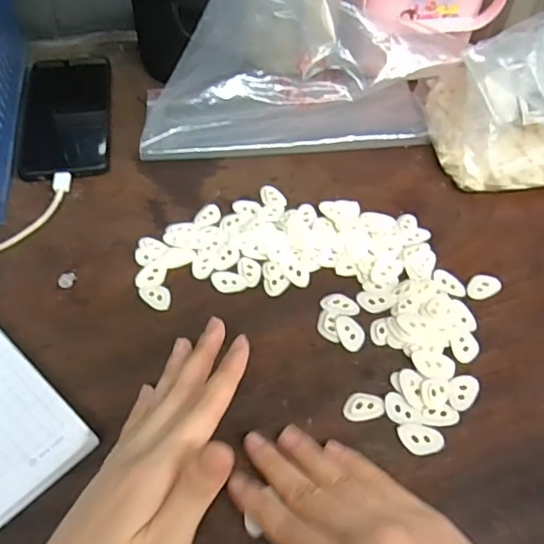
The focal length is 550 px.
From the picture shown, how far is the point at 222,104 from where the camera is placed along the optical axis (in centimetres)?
49.2

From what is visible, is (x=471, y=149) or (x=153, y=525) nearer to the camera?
(x=153, y=525)

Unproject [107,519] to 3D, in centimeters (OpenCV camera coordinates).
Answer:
(-7.2, 10.9, 23.6)

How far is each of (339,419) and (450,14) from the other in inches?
14.94

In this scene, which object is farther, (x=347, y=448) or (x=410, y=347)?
(x=410, y=347)

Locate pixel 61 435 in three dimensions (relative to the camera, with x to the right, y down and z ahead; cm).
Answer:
(-11.9, 9.3, 30.6)

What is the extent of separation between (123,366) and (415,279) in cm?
21.3

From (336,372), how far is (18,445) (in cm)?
19.6

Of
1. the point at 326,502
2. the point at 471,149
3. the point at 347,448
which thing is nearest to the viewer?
the point at 326,502

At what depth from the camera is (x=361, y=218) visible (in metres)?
0.43

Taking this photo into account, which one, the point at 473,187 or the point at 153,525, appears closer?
the point at 153,525

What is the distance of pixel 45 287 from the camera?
395 mm

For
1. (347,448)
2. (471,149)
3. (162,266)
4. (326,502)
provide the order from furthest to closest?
(471,149), (162,266), (347,448), (326,502)

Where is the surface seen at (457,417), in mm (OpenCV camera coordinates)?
(114, 90, 342)

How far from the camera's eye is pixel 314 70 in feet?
1.55

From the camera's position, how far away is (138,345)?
369mm

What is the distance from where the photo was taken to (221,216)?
44.0 centimetres

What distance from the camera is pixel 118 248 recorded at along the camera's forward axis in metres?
0.42

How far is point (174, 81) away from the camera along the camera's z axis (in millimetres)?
437

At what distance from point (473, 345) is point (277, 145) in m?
0.23

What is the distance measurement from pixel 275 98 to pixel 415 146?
5.11 inches

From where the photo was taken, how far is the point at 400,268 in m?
0.41

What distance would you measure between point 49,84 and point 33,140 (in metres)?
0.07
